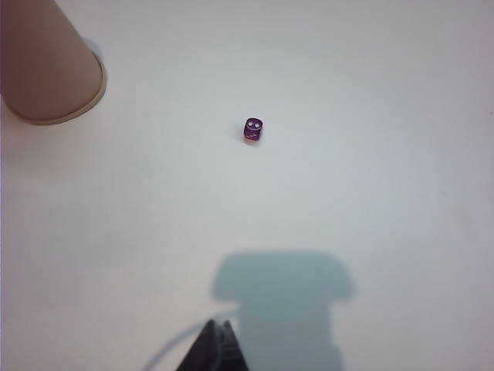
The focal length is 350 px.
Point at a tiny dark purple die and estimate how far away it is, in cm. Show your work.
Pixel: (252, 127)
Edges: (250, 139), (255, 118)
Size in the image = √((255 - 250)² + (139 - 118)²) = 22 px
Physical size ≈ 1.5 cm
Depth = focal length × physical size / size in the image = 350 × 1.5 / 22 = 23.9 cm
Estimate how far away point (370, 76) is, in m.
0.28
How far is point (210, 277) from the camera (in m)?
0.23
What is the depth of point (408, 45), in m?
0.30
